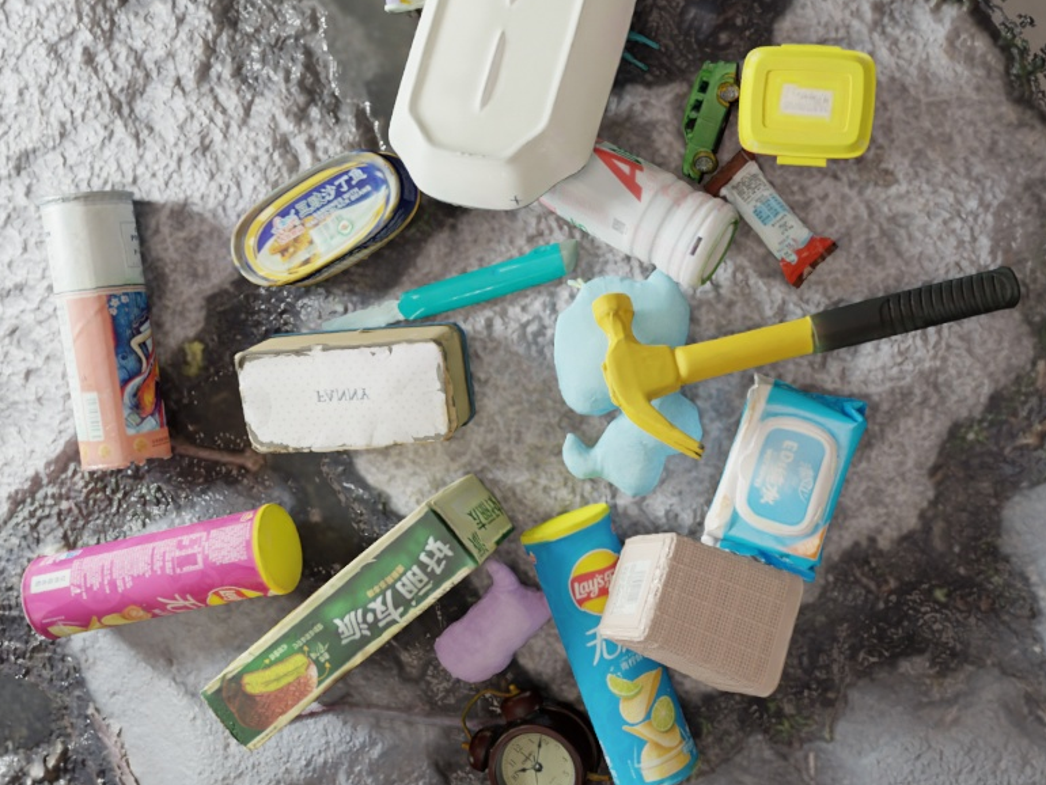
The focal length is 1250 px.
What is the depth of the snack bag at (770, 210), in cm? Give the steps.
Edges: (720, 166), (816, 267)
Real size across the view ≈ 10.2 cm
Size in pixels = sqrt((816 - 720)^2 + (267 - 166)^2) = 139 px
Depth = focal length * real size / size in pixels = 1250 * 10.2 / 139 = 91.7 cm
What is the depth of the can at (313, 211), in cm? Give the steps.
Edges: (239, 271), (406, 171)
Real size across the view ≈ 15.0 cm
Size in pixels = sqrt((406 - 239)^2 + (271 - 171)^2) = 195 px
Depth = focal length * real size / size in pixels = 1250 * 15.0 / 195 = 96.2 cm
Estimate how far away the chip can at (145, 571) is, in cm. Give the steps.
Edges: (23, 608), (301, 543)
Real size across the view ≈ 22.8 cm
Size in pixels = sqrt((301 - 23)^2 + (608 - 543)^2) = 285 px
Depth = focal length * real size / size in pixels = 1250 * 22.8 / 285 = 100.0 cm
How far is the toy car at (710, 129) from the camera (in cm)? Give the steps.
Edges: (730, 61), (694, 183)
Real size across the view ≈ 9.2 cm
Size in pixels = sqrt((730 - 694)^2 + (183 - 61)^2) = 127 px
Depth = focal length * real size / size in pixels = 1250 * 9.2 / 127 = 90.6 cm
